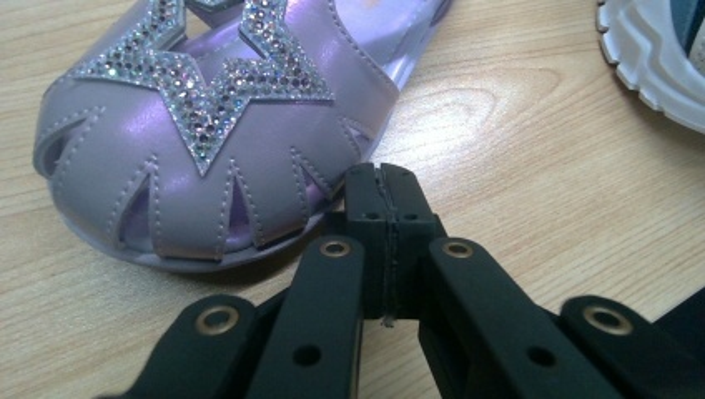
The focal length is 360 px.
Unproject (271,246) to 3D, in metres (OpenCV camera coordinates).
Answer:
(-0.021, 0.013, 0.096)

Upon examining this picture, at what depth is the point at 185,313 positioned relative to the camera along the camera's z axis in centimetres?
6.0

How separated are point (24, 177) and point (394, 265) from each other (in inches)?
4.23

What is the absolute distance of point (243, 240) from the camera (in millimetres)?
89

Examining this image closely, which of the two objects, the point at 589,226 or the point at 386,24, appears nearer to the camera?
the point at 386,24

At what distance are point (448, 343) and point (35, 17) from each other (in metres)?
0.159

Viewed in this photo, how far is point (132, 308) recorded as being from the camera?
9.7 centimetres

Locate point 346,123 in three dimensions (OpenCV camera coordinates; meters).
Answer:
(-0.002, -0.020, 0.097)

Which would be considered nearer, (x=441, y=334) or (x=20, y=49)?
(x=441, y=334)

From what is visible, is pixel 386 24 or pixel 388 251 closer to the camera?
pixel 388 251

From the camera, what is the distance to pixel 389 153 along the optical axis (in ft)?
0.418

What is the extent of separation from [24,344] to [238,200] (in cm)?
6.7

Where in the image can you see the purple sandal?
(208, 123)

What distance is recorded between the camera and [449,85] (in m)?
0.142

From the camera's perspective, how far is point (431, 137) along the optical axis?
13.3 centimetres

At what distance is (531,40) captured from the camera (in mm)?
159

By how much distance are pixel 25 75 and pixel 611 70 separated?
0.743 feet

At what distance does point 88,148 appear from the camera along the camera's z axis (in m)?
0.076
